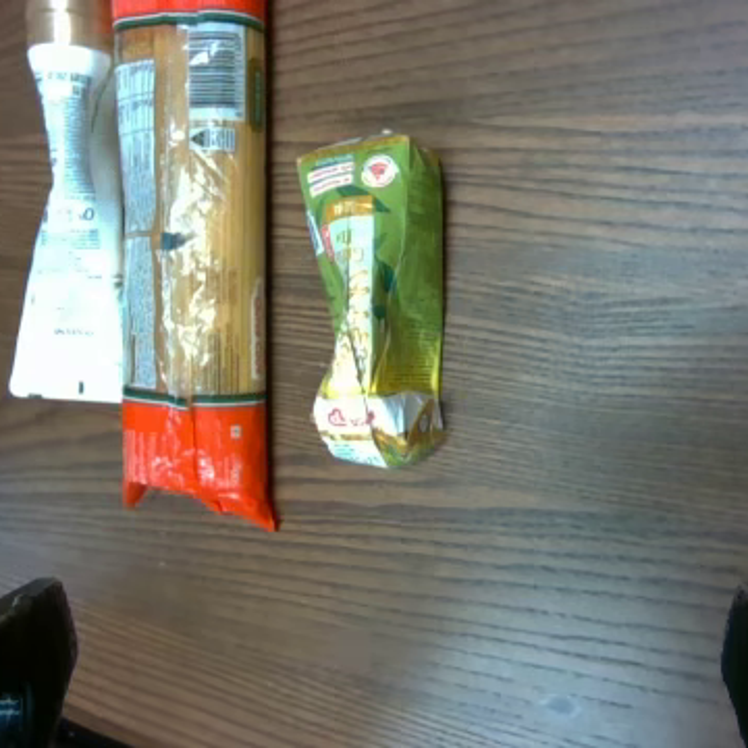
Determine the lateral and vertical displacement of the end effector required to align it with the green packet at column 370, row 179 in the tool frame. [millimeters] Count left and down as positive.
(+11, -28)
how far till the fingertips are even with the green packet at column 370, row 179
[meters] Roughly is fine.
0.21
